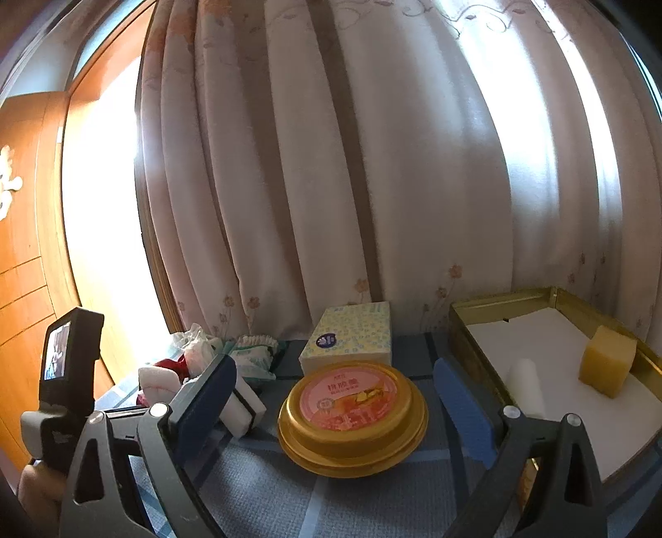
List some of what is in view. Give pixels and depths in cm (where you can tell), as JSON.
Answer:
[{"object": "yellow tissue pack", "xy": [352, 335], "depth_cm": 26.8}, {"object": "white roll", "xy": [526, 381], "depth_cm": 16.4}, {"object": "gold tray", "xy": [550, 298], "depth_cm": 28.5}, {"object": "green packet", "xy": [257, 356], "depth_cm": 28.4}, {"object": "round gold tin", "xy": [352, 414], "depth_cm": 16.1}, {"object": "yellow sponge", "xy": [606, 360]}]

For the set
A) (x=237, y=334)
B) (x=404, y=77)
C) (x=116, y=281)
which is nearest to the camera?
(x=404, y=77)

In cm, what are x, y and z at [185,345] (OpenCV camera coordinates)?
(-20.1, 8.2, 29.7)

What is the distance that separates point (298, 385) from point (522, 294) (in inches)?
13.11

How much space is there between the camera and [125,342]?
90.0cm

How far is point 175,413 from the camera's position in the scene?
0.064 metres

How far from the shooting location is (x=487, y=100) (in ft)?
0.772

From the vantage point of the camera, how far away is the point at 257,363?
10.87 inches

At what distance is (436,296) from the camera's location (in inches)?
13.34

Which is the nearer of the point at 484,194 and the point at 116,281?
the point at 484,194

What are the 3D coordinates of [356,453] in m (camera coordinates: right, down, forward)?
(0.014, 0.108, 0.137)

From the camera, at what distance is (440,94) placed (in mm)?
227

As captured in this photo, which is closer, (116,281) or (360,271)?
(360,271)

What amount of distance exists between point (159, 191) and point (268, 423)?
369 mm

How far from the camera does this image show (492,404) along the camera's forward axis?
2.63 inches

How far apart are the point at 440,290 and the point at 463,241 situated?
0.250 ft

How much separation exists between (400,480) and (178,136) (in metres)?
0.496

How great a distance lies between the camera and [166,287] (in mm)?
467
